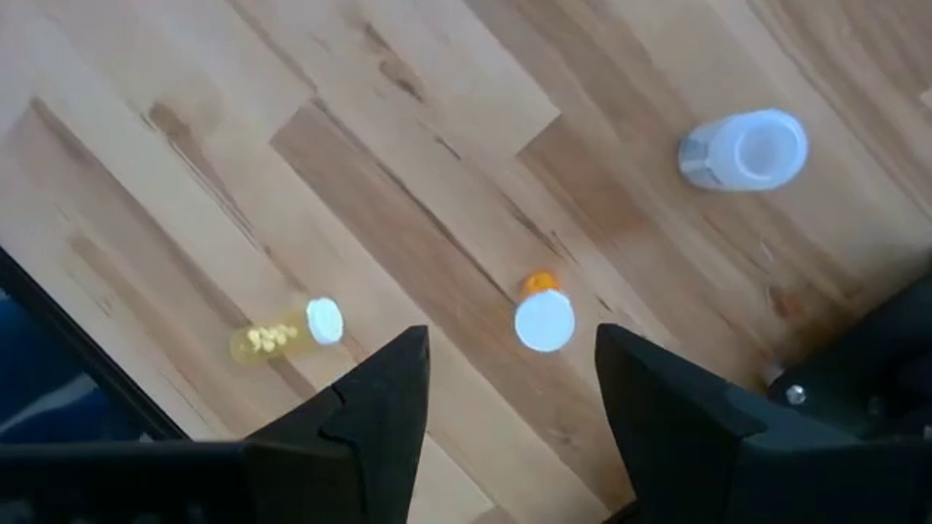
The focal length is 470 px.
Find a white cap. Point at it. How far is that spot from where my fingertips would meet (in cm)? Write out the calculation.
Where the fingertips would meet: at (520, 343), depth ≈ 10.9 cm
White cap: at (546, 319), depth ≈ 20.9 cm
Forward = object depth − fingertip depth = 20.9 − 10.9 = 10.0 cm
Right of the fingertips ≈ 2.1 cm
Down from the fingertips ≈ 0.7 cm
Straight-line distance = √(forward² + right² + down²) = √(10.0² + 2.1² + 0.7²) = 10.2 cm
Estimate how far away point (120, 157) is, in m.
0.285
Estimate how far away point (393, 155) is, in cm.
26.6
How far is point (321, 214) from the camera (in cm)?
27.7
